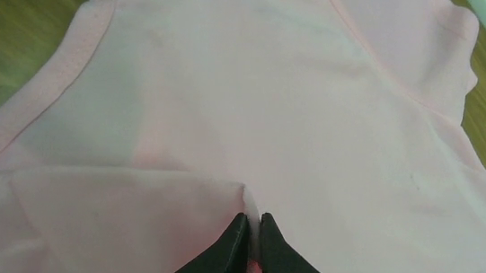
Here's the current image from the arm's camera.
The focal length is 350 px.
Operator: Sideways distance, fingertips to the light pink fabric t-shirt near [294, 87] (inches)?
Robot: right 0.9
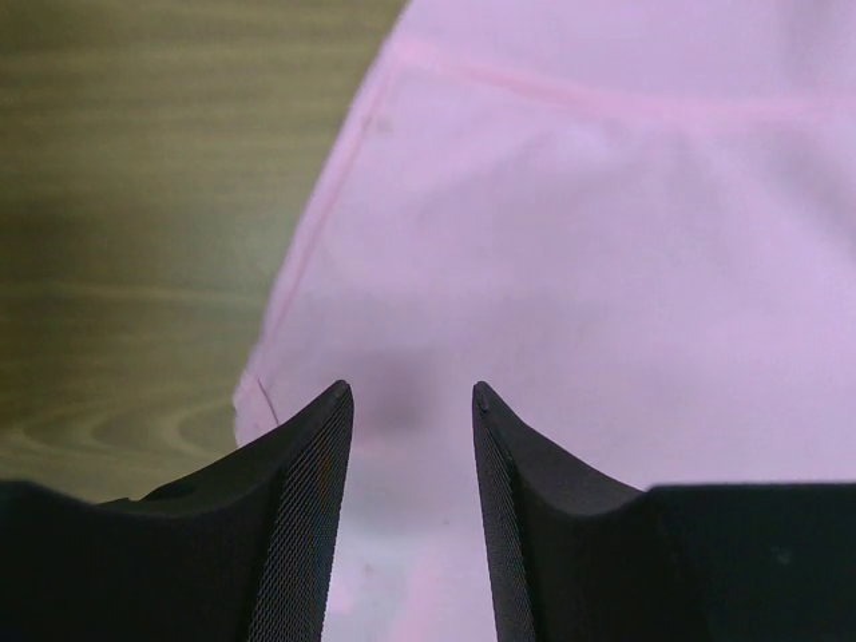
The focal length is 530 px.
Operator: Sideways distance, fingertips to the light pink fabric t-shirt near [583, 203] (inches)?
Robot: right 2.4
